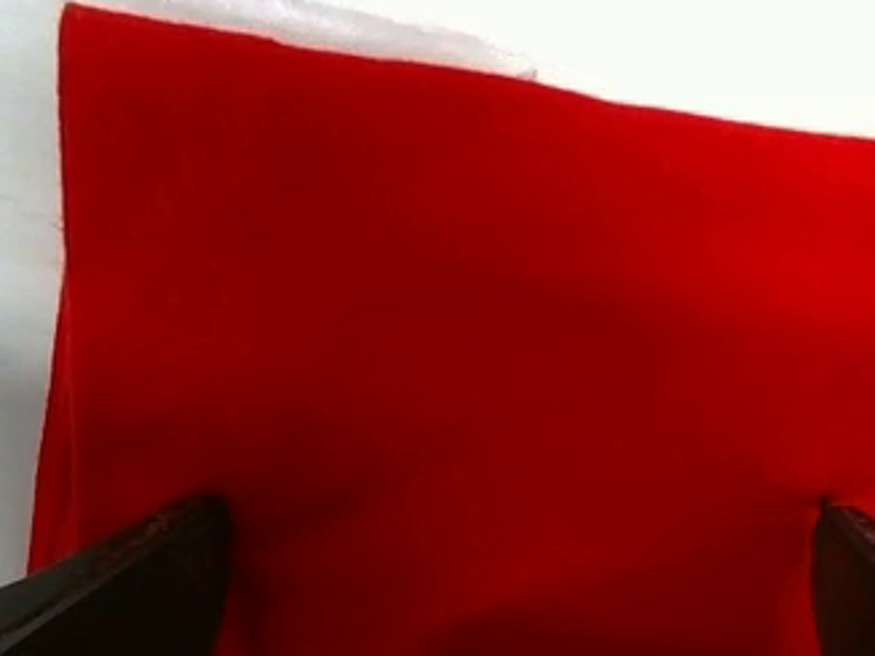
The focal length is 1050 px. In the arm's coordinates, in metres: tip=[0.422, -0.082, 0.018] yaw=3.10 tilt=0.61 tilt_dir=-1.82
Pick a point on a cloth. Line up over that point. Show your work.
Cloth: pixel (571, 427)
Spot straight below the gripper: (511, 527)
Error right in the picture ≈ 0.008 m
Error up in the picture ≈ 0.014 m
Picture right, in the arm's axes = (cos(yaw), sin(yaw)) = (cos(3.10), sin(3.10)) = (-0.999, 0.042)
Picture up, in the arm's axes = (-sin(yaw), cos(yaw)) = (-0.042, -0.999)
Move = error right × picture right + error up × picture up = 0.008 × (-0.999, 0.042) + 0.014 × (-0.042, -0.999) = (-0.009, -0.014) m
Target = tip + move = (0.422, -0.082) + (-0.009, -0.014) = (0.413, -0.096) m
Length of the move = √((-0.009)² + (-0.014)²) = 0.017 m
Lined up before the move (within 0.02 m)? 0.017 < 0.02, so yes
